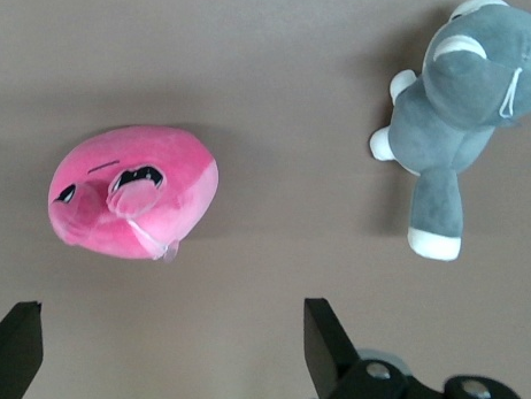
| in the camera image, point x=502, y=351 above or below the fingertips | below |
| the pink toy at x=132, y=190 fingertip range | 9.0 inches |
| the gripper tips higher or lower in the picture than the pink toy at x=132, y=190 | lower |
